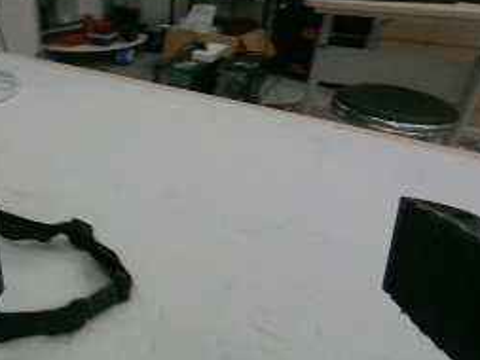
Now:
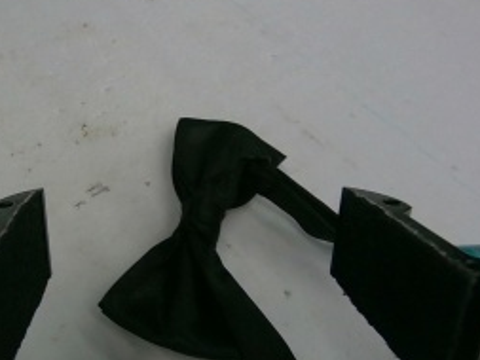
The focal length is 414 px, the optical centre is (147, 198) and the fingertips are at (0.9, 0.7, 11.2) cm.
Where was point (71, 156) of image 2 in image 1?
out of view
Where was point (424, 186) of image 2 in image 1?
[98, 199]
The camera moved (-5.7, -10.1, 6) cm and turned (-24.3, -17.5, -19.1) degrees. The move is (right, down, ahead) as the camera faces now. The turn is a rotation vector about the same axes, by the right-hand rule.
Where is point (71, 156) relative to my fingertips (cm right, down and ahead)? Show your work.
In image 1: out of view, so can't triangulate
Depth by eye ≈ 18.3 cm
Right of the camera = (x − centre x) × depth ÷ focal length = (71 − 147) × 18.3 ÷ 414 = -3.4 cm
Down from the camera = (y − centre y) × depth ÷ focal length = (156 − 198) × 18.3 ÷ 414 = -1.9 cm
From the fingertips = (right, down, depth) − fingertips = (-3.4, -1.9, 18.3) − (0.9, 0.7, 11.2) = (-4.3, -2.6, 7.1) cm
Between the fingers? no
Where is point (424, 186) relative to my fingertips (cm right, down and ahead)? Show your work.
In image 1: (98, 199)
Lens distortion: small
Without the rotation = (98, 199) rotated by (24.3, 17.5, 19.1) degrees = (262, 17)
Shift in y = 17 − 186 = -169 px
Pixels from centre = 17 − 198 = -181 px
Depth = (focal length × move down − pixels from centre × move ahead) ÷ shift = (414 × (-10.1) − (-181) × 6) ÷ (-169) = (-4181.4 − (-1086)) ÷ (-169) = -3095.4 ÷ (-169) = 18.3 cm
Right of the camera ≈ 12.4 cm
Down from the camera ≈ -0.5 cm
From the fingertips = (right, down, depth) − fingertips = (12.4, -0.5, 18.3) − (0.9, 0.7, 11.2) = (11.5, -1.2, 7.1) cm
Between the fingers? no
